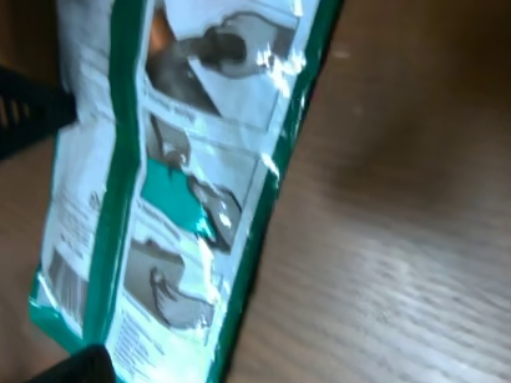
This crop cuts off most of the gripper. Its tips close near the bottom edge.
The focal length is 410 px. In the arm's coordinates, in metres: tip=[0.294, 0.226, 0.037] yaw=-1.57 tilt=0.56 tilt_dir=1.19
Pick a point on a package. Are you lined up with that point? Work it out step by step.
Package: at (190, 72)
Spot straight below the gripper: (381, 298)
Gap right in the image ~ -0.079 m
Gap up in the image ~ 0.076 m
Image right, in the arm's axes = (cos(yaw), sin(yaw)) = (cos(-1.57), sin(-1.57)) = (0.001, -1.000)
Image up, in the arm's axes = (-sin(yaw), cos(yaw)) = (1.000, 0.001)
Move = gap right * image right + gap up * image up = -0.079 * (0.001, -1.000) + 0.076 * (1.000, 0.001) = (0.076, 0.079) m
Target = tip + move = (0.294, 0.226) + (0.076, 0.079) = (0.370, 0.305) m
Length of the move = sqrt(0.076**2 + 0.079**2) = 0.110 m
Lined up (within 0.02 m)? 0.110 >= 0.02, so no
